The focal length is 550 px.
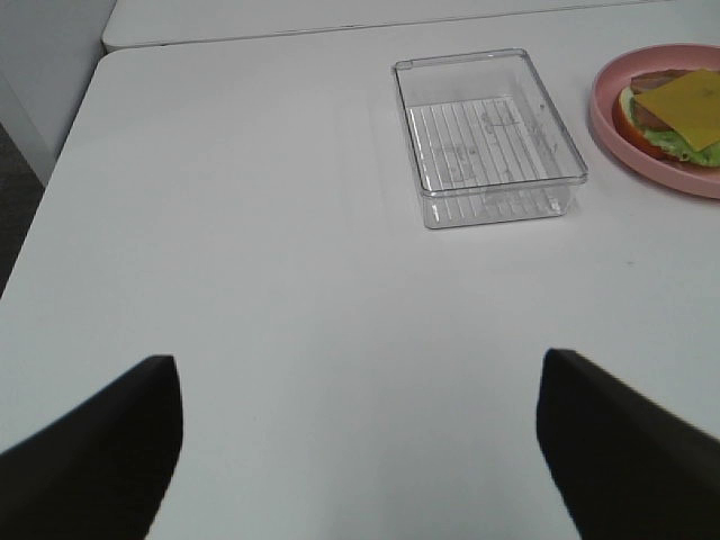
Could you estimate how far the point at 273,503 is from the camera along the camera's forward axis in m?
0.337

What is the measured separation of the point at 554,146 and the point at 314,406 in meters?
0.305

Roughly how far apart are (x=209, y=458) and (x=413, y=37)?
0.526m

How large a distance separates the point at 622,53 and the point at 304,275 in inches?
17.78

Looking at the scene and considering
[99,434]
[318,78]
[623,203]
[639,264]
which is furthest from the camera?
[318,78]

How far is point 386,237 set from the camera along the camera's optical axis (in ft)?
1.545

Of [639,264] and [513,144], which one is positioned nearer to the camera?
[639,264]

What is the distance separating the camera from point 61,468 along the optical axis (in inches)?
2.97

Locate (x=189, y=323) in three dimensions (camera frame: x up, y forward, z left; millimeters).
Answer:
(-60, 425, 129)

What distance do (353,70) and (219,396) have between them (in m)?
0.406

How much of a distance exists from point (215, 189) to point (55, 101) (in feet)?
0.716

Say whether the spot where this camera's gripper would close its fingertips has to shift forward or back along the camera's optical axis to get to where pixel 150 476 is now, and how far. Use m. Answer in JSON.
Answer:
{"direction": "back", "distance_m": 0.017}

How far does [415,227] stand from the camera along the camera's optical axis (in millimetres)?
477

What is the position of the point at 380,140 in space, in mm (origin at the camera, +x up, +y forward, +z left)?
(105, 555, -23)

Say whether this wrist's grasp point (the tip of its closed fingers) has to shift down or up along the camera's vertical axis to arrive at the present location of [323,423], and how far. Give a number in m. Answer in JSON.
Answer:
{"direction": "down", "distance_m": 0.086}

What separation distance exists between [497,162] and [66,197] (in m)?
0.406

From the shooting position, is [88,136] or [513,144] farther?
[88,136]

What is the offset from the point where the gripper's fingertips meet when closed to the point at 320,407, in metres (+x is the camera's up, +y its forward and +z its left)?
(-0.078, 0.254, 0.025)

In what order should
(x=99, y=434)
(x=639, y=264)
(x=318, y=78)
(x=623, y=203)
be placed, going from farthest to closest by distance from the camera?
(x=318, y=78)
(x=623, y=203)
(x=639, y=264)
(x=99, y=434)

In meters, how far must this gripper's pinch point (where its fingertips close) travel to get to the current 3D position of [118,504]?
0.050

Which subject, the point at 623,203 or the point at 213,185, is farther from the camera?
the point at 213,185

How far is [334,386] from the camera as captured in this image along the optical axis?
38.4cm

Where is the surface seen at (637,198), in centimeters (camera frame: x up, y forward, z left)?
(4.1, 48.6, -24.3)

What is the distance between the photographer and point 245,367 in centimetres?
39.8

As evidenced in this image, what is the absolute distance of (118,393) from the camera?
3.84 inches

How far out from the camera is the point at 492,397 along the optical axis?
373 mm

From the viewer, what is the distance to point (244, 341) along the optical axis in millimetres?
411
